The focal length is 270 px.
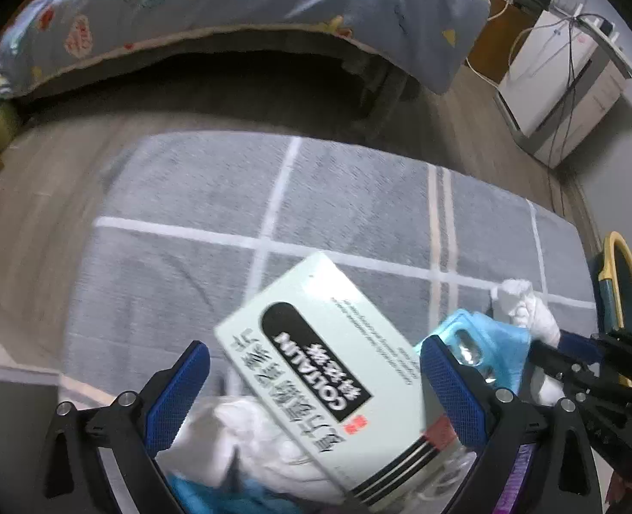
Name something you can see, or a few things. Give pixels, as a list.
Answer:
- white appliance (565,83)
- bed (230,17)

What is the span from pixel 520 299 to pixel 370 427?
14.0 centimetres

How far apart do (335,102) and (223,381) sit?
25.61 inches

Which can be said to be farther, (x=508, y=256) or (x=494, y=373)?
(x=508, y=256)

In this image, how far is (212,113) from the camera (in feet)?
1.713

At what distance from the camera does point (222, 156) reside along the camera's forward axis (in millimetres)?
183

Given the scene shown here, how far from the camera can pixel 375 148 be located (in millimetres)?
528

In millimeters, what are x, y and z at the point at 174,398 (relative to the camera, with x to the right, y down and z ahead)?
(-49, 48, 73)

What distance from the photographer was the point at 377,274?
16.3cm

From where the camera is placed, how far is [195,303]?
14.2 cm

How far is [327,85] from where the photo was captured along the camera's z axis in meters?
0.612

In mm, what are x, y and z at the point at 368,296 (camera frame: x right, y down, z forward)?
(32, 24, 157)

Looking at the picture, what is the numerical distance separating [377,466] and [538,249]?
242 millimetres

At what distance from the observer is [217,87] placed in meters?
0.566

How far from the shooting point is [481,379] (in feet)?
0.234

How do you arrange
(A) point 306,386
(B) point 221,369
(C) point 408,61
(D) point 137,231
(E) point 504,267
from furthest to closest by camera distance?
(C) point 408,61 > (E) point 504,267 > (D) point 137,231 > (B) point 221,369 > (A) point 306,386

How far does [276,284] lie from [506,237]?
202 millimetres

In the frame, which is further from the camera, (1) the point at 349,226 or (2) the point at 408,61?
(2) the point at 408,61
